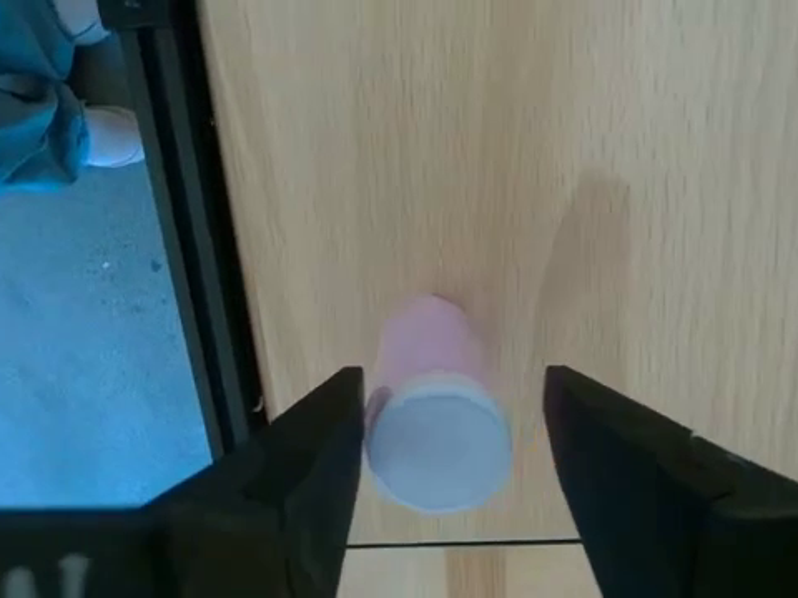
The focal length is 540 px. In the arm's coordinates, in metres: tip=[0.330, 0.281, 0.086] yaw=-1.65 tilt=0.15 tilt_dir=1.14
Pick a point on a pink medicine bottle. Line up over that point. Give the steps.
Pink medicine bottle: pixel (434, 407)
Spot straight below the gripper: (466, 387)
Offset right in the picture ≈ -0.004 m
Offset up in the picture ≈ 0.004 m
Picture right, in the arm's axes = (cos(yaw), sin(yaw)) = (cos(-1.65), sin(-1.65)) = (-0.079, -0.997)
Picture up, in the arm's axes = (-sin(yaw), cos(yaw)) = (0.997, -0.079)
Move = offset right × picture right + offset up × picture up = -0.004 × (-0.079, -0.997) + 0.004 × (0.997, -0.079) = (0.004, 0.004) m
Goal = tip + move = (0.330, 0.281) + (0.004, 0.004) = (0.334, 0.285) m
Distance to move = √(0.004² + 0.004²) = 0.006 m
Lined up already (within 0.02 m)? 0.006 < 0.02, so yes
